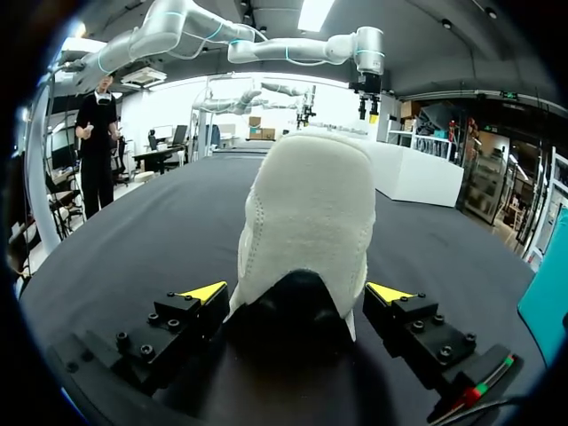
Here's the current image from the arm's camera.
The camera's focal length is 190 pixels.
### What's the distance to point [231, 271] from the camera position in feet? Tell me briefly.
The camera is separated from point [231, 271] by 0.5ft.

### Given 0.6ft, is point [156, 183] nearer the camera than that?
no

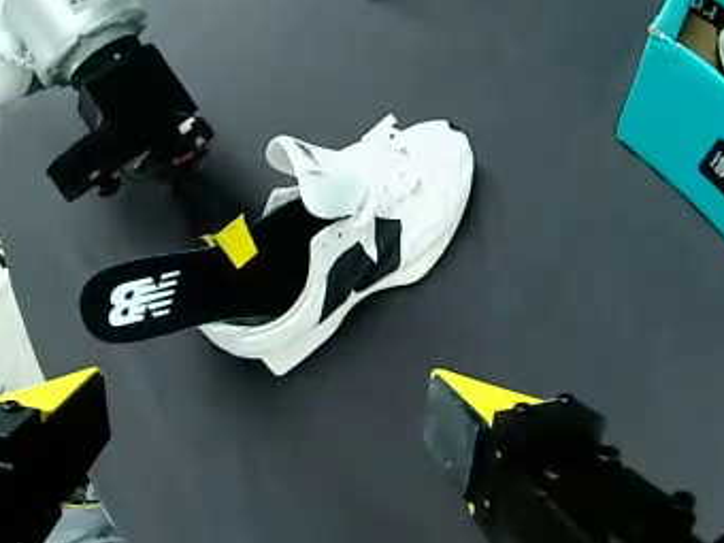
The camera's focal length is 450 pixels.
### What's the distance to point [214, 58] from the camera position in feet? Tell me briefly.
The camera is separated from point [214, 58] by 1.9ft.

### Given 2ft, is point [303, 226] nearer the camera than that?
yes

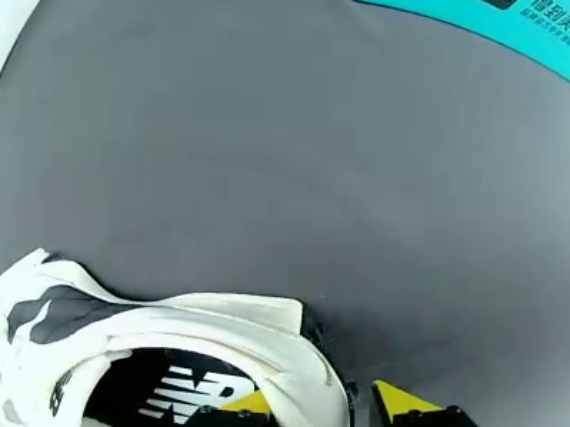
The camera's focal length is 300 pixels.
### What's the distance to point [435, 350] from the camera position in feet? Tell me briefly.
The camera is separated from point [435, 350] by 0.6ft.

### Given 1ft, is point [280, 252] nearer the camera than that?
yes

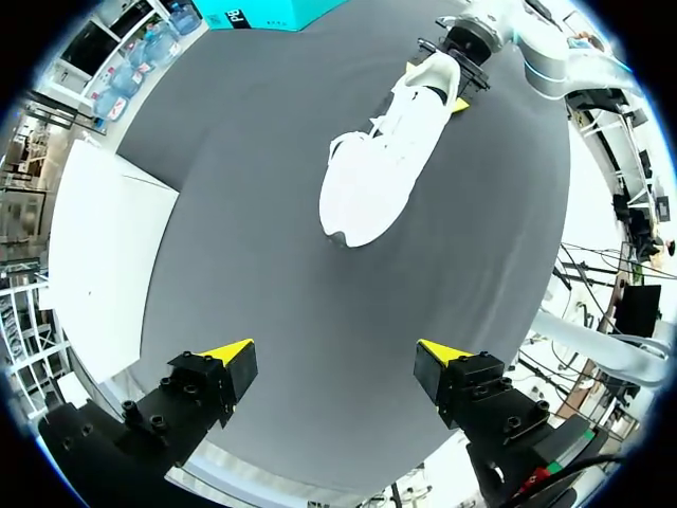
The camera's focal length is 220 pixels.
### What's the distance to point [340, 94] from the camera position in feet? Tell me briefly.
The camera is separated from point [340, 94] by 0.9ft.

### Given 1.1ft, is point [384, 157] nearer the camera than that?
yes

